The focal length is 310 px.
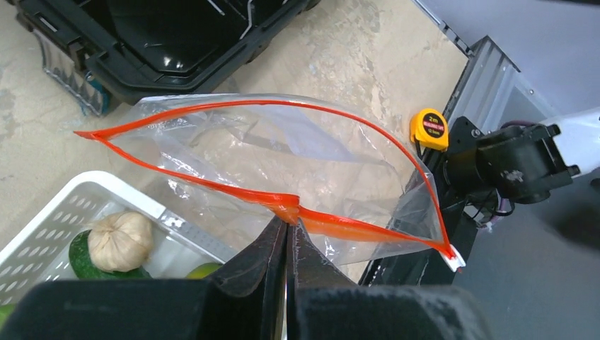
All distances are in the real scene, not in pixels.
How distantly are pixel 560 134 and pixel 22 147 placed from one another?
52.7 centimetres

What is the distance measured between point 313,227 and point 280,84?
0.274 metres

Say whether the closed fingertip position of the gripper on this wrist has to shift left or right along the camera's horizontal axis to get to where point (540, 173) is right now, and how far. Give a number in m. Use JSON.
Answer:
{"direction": "right", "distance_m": 0.259}

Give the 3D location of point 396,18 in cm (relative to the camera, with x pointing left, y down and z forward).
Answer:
(-15.2, -25.2, 49.9)

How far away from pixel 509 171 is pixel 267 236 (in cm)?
33.5

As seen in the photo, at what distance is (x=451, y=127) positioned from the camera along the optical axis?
1.574ft

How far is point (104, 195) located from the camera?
26.8cm

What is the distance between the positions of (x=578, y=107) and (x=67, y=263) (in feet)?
2.721

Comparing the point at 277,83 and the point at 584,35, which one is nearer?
the point at 277,83

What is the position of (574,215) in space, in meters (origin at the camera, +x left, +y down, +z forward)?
(-0.498, 0.082, 0.557)

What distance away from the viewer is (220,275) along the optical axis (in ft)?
0.253

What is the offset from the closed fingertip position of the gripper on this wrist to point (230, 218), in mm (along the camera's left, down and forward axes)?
(73, 27, 184)

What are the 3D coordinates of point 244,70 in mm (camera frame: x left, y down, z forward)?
(74, -125, 378)

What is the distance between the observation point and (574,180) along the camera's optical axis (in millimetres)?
579

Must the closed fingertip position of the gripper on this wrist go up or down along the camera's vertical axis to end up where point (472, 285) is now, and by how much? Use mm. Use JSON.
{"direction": "down", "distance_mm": 140}

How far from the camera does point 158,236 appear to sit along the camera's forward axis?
303 millimetres

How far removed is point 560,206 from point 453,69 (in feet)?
1.042

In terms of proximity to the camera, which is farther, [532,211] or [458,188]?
[532,211]

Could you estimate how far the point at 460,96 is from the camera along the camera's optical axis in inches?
20.05

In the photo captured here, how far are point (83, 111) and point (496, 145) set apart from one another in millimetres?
443

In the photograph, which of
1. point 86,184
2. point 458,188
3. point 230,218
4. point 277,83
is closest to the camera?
point 86,184

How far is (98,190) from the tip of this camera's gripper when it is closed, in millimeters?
191

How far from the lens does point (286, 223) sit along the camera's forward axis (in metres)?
0.129

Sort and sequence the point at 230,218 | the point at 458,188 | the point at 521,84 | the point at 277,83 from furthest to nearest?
the point at 521,84 → the point at 458,188 → the point at 277,83 → the point at 230,218

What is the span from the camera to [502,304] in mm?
451

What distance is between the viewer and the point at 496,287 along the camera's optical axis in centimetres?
45.3
